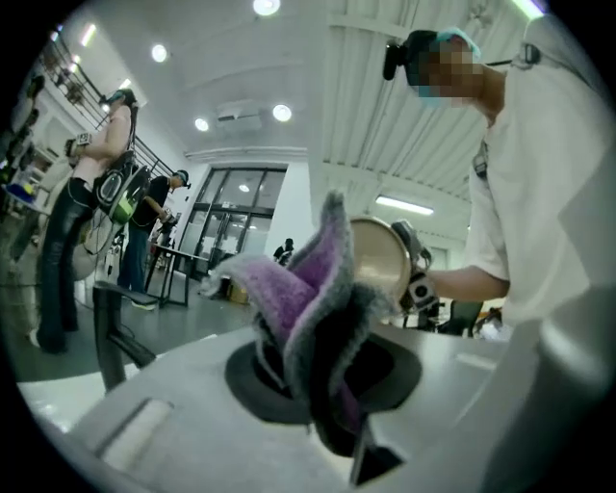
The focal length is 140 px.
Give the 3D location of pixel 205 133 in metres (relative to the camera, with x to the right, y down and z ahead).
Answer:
(-4.231, -4.278, 4.015)

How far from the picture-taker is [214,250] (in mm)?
4085

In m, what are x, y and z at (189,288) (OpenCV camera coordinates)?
(-2.837, 1.011, 2.605)

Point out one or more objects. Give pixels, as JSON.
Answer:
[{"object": "bowl", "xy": [382, 259]}]

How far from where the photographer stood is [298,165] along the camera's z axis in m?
4.64

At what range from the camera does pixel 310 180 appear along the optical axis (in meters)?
2.41

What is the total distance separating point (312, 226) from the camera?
409.2cm

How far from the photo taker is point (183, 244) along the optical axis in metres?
4.16

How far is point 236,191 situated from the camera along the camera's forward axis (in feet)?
15.81

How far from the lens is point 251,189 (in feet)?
15.87

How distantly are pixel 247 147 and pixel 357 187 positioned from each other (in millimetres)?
4365

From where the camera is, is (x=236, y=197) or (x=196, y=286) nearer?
(x=196, y=286)

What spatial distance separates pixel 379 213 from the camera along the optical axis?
3.57 metres

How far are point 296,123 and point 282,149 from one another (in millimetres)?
998

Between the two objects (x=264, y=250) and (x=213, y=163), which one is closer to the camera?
(x=264, y=250)

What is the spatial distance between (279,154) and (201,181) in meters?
3.28

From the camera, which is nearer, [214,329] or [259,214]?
[214,329]

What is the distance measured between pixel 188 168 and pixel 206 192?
1.66 metres
